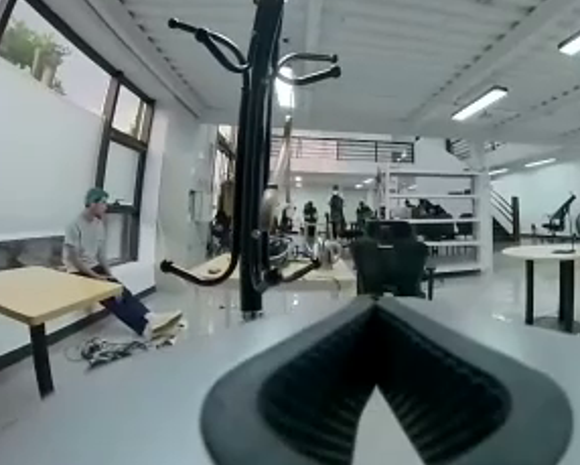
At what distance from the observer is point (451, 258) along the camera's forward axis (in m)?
4.070

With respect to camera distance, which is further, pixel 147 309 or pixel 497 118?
pixel 497 118

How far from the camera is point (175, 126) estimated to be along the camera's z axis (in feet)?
13.275

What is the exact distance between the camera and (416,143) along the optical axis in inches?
153.63

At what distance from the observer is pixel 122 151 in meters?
3.552

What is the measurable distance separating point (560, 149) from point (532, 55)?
206.1 cm

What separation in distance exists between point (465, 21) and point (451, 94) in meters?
1.308

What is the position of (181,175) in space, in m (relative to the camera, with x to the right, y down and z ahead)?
(-1.443, -0.701, 4.070)

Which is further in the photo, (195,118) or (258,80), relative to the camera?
(195,118)

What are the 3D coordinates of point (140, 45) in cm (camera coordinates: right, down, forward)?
(-164.1, -179.1, 277.0)

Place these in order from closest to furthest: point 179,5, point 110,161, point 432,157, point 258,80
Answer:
point 258,80 → point 179,5 → point 110,161 → point 432,157

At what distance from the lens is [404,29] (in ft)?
7.387

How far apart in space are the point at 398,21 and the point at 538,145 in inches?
120.18

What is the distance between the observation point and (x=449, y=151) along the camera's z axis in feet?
12.297

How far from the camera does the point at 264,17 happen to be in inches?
18.54

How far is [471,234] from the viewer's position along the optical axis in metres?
3.869

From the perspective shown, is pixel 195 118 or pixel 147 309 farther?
pixel 195 118

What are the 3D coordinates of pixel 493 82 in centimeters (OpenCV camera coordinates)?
(239.3, -174.1, 279.2)

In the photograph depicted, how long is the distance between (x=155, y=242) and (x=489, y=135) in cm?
481.8

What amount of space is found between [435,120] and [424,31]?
69.23 inches

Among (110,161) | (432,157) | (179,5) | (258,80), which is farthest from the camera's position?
(432,157)

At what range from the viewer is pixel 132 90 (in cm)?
345.0

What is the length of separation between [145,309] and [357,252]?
1961mm
